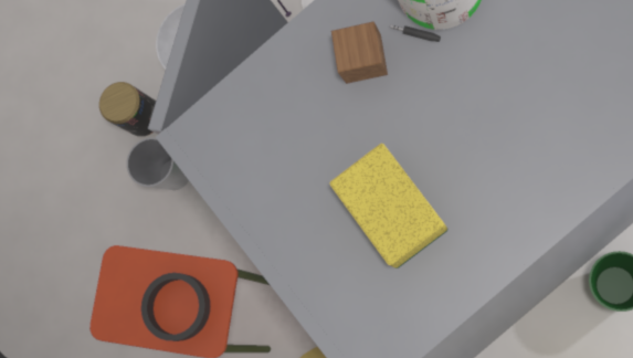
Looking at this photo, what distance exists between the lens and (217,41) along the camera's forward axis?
1.006 metres

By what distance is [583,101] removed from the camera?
837 millimetres

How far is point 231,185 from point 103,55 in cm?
95.5

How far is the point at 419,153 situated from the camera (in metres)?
0.863

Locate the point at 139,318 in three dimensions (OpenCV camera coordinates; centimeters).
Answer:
(-25.0, 19.8, 136.2)

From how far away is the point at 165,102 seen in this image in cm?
93.0

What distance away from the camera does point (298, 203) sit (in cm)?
88.1

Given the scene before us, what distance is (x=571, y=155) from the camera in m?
0.831

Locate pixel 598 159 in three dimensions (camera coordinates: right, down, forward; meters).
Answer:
(0.245, -0.017, 0.826)

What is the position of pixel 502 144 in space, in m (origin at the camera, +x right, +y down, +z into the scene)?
(0.166, -0.031, 0.847)

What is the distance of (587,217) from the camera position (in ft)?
2.688

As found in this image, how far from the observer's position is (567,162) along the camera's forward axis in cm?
83.1

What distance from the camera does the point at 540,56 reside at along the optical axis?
85.3 cm
